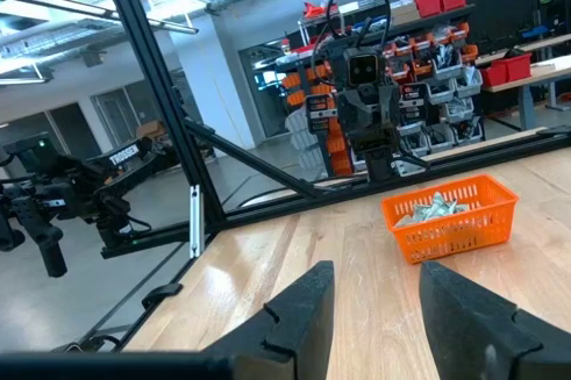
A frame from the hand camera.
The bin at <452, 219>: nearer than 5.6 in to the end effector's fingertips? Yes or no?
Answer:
No
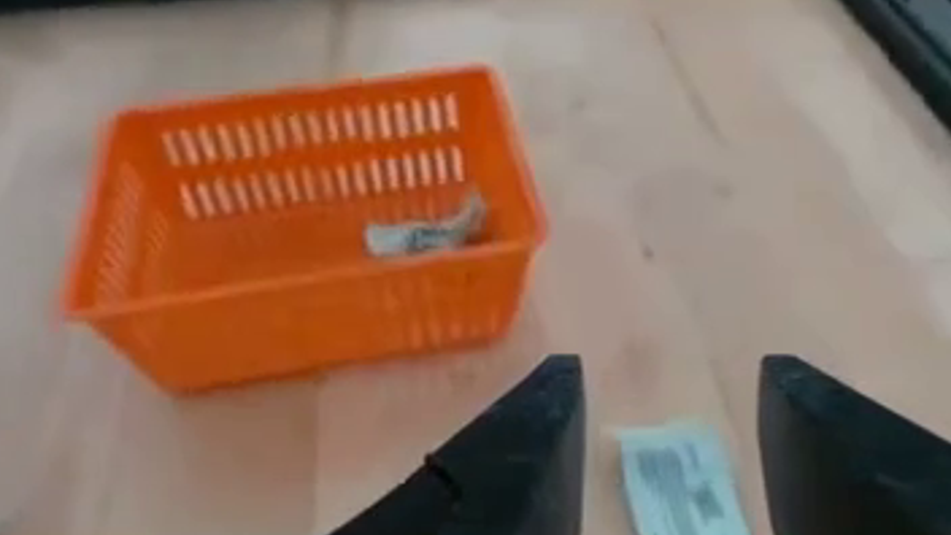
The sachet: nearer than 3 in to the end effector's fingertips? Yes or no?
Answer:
No
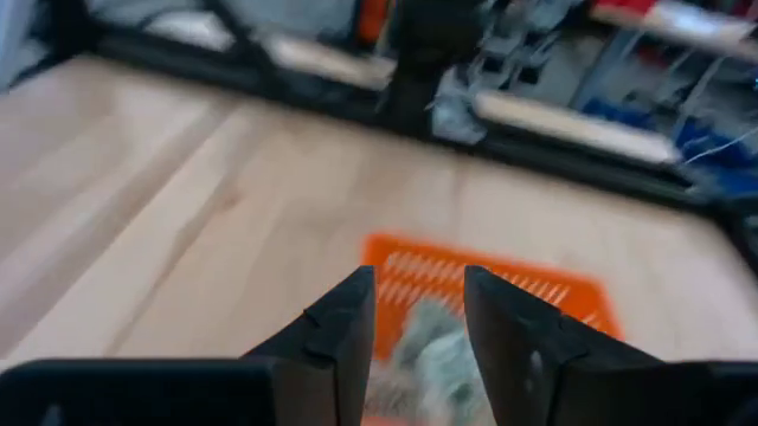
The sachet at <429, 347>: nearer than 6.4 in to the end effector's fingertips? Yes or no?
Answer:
Yes
